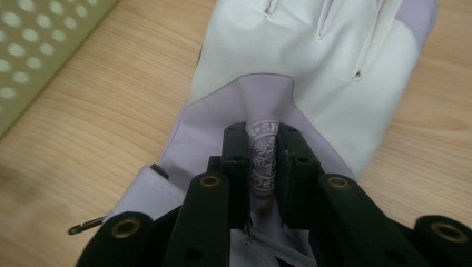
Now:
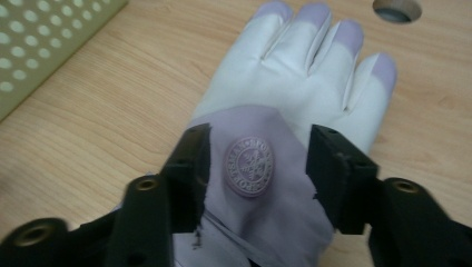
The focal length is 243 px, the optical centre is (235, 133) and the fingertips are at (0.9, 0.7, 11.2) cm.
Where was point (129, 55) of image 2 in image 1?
[154, 34]
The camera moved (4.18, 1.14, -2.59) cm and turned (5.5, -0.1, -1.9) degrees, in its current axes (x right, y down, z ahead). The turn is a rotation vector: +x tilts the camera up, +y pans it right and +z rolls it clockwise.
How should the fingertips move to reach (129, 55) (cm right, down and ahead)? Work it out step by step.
Same point in image 1: (154, 34)
Lens distortion: small
Without the rotation = (154, 34) rotated by (-5.5, 0.1, 1.9) degrees = (160, 58)
Parallax in x = 160 - 129 = 31 px
Pixels from centre = 160 - 235 = -75 px
Depth = (focal length * move right - pixels from centre * move ahead) / parallax = (243 * 4.18 - (-75) * (-2.59)) / 31 = (1015.74 - 194.25) / 31 = 821.49 / 31 = 26.5 cm
Right of the camera = (x - centre x) * depth / focal length = (129 - 235) * 26.5 / 243 = -11.6 cm
Down from the camera = (y - centre y) * depth / focal length = (55 - 133) * 26.5 / 243 = -8.5 cm
From the fingertips = (right, down, depth) - fingertips = (-11.6, -8.5, 26.5) - (0.9, 0.7, 11.2) = (-12.5, -9.2, 15.3) cm
Between the fingers? no
